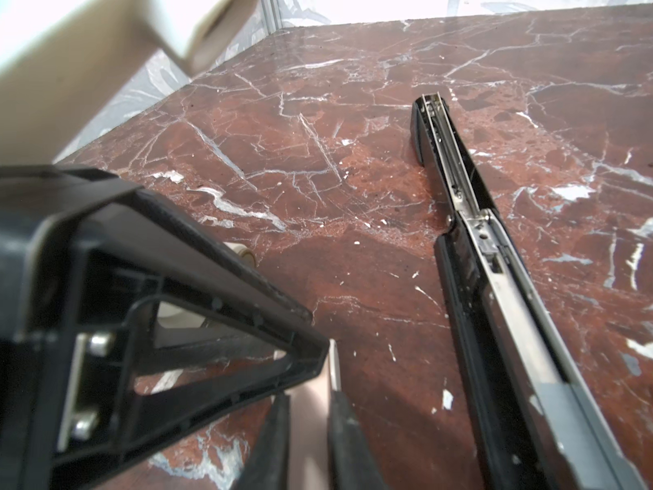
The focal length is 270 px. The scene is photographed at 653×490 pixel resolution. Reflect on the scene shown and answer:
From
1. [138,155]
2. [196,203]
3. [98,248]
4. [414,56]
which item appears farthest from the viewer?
[414,56]

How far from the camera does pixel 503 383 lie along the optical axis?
118 millimetres

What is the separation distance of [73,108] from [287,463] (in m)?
0.108

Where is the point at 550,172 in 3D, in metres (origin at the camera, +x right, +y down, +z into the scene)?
(0.156, -0.048, 0.207)

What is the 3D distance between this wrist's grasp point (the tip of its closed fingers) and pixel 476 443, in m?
0.074

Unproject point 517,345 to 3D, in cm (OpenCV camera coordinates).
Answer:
(7.0, 3.5, 10.8)

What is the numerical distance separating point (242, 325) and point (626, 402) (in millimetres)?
153

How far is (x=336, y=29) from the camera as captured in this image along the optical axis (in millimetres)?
527

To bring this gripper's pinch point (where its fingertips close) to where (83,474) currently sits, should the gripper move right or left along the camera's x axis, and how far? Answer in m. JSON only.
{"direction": "left", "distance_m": 0.050}

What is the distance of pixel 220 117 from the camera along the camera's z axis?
36.0 cm

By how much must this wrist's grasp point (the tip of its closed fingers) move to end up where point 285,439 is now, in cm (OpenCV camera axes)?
(-0.3, -0.3, -2.1)

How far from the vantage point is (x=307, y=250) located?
0.629 feet

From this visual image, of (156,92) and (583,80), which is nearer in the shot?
(583,80)

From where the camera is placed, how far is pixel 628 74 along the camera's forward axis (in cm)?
27.1

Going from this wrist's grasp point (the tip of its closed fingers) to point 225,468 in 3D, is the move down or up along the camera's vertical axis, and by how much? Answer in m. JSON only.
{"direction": "down", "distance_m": 0.042}

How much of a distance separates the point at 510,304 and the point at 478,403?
40 mm

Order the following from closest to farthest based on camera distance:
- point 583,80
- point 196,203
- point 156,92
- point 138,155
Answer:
point 196,203
point 583,80
point 138,155
point 156,92

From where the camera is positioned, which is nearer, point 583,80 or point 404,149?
point 404,149

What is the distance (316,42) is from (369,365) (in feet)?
1.762

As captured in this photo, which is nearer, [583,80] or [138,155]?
[583,80]

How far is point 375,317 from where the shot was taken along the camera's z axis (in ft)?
0.506

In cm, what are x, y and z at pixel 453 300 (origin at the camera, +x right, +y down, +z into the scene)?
(6.4, 2.7, 14.6)

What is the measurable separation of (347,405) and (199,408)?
4.4cm

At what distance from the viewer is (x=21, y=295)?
4.1 centimetres

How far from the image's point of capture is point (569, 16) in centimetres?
37.6

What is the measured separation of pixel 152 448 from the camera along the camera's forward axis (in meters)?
0.071
